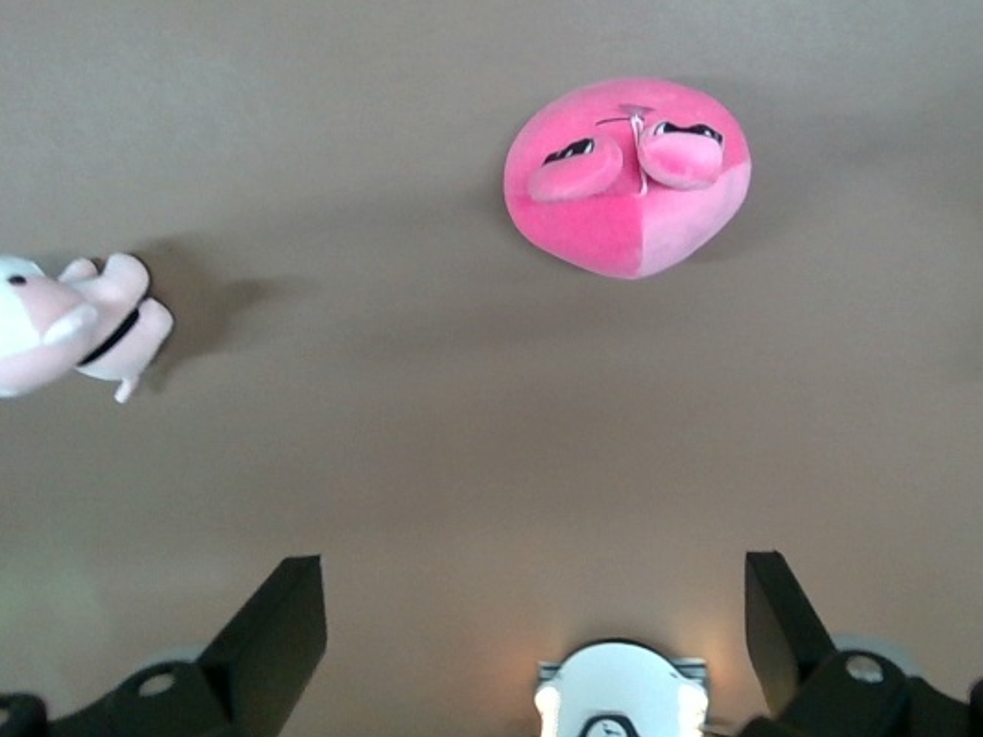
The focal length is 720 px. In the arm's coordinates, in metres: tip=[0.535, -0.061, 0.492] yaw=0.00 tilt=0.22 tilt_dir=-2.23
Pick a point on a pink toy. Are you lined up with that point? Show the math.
Pink toy: at (627, 176)
Spot straight below the gripper: (631, 243)
Offset right in the image ≈ -0.002 m
Offset up in the image ≈ 0.049 m
Image right, in the arm's axes = (cos(yaw), sin(yaw)) = (cos(0.00), sin(0.00)) = (1.000, 0.000)
Image up, in the arm's axes = (-sin(yaw), cos(yaw)) = (0.000, 1.000)
Move = offset right × image right + offset up × image up = -0.002 × (1.000, 0.000) + 0.049 × (0.000, 1.000) = (-0.002, 0.049) m
Target = tip + move = (0.535, -0.061) + (-0.002, 0.049) = (0.533, -0.012) m
Length of the move = √((-0.002)² + 0.049²) = 0.049 m
Lined up (within 0.02 m)? 0.049 ≥ 0.02, so no
